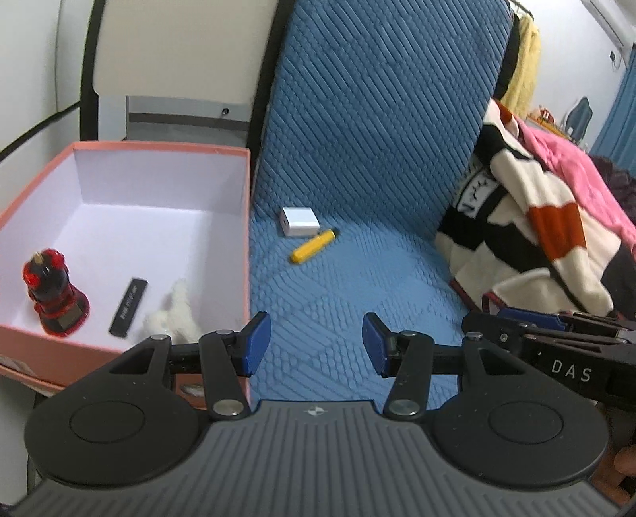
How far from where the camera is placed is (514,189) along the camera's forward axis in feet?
1.361

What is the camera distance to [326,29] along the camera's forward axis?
339 millimetres

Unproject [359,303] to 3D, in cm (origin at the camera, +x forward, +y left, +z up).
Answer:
(42.1, -5.7, -7.2)

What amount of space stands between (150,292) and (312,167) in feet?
1.027

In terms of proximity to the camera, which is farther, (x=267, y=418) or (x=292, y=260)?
(x=292, y=260)

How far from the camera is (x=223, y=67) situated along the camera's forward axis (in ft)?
1.196

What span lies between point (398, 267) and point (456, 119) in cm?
28.1

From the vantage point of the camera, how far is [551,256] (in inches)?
13.27

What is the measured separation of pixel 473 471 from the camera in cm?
3.9

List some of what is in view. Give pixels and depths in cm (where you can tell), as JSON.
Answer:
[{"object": "blue cushion", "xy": [357, 278], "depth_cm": 45.9}, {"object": "white cube", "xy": [299, 220], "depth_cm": 48.7}, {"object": "pink box", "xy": [243, 206]}, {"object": "red toy", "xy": [53, 294]}, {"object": "black stick", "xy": [129, 307], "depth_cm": 30.7}]

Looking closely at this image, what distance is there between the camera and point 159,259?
15.28 inches

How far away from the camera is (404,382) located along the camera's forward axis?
0.233ft

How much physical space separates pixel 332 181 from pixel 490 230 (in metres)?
0.286

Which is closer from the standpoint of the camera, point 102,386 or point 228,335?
point 102,386

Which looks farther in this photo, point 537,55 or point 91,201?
point 537,55

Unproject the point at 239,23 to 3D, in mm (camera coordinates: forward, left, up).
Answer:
(326, 115, 331)

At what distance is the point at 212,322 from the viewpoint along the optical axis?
1.084 feet

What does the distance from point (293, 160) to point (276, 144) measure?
1.56 inches
